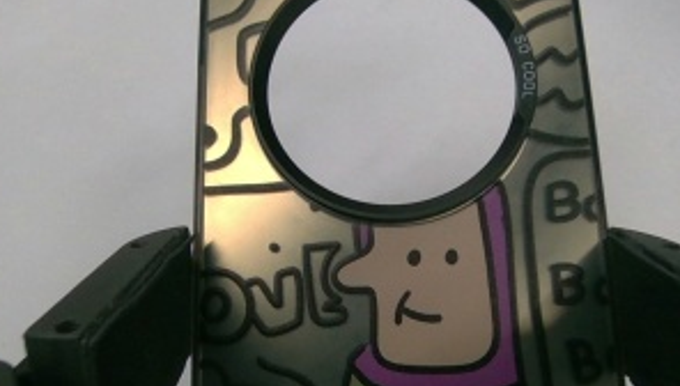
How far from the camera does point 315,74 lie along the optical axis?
24.2 centimetres

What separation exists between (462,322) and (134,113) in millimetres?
204

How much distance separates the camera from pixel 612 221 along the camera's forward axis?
19.4 centimetres

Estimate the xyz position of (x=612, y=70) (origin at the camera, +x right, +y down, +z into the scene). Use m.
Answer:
(0.126, -0.057, 0.232)

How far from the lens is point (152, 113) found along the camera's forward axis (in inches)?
9.33

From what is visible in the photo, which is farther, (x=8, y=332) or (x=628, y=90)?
(x=628, y=90)

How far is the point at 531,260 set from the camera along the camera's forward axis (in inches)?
3.24

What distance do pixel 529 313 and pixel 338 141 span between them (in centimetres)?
15.1

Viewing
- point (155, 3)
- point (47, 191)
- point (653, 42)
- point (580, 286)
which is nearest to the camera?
point (580, 286)

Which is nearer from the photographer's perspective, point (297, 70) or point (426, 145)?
point (426, 145)

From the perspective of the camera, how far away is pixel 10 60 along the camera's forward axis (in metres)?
0.262

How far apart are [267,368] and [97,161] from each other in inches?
6.97

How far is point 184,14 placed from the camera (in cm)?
27.0

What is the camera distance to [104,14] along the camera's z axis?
0.900 feet

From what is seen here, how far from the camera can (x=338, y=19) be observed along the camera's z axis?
0.854ft

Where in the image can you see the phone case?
(407, 269)

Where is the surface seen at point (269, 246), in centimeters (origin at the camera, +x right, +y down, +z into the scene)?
(-1.2, 1.0, 8.7)
